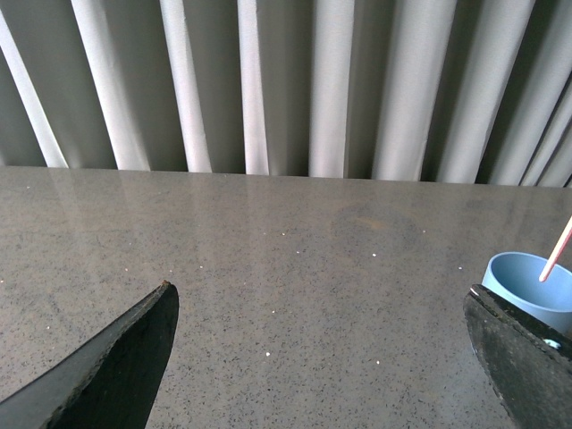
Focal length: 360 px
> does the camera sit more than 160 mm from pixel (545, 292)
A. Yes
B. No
A
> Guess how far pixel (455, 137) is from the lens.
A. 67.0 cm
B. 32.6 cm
A
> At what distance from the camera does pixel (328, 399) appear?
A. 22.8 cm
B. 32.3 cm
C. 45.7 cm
B
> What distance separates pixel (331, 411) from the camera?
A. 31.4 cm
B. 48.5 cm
A
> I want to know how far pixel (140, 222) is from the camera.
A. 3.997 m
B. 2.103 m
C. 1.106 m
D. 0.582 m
D
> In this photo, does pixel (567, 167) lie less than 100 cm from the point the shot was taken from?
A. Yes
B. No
A
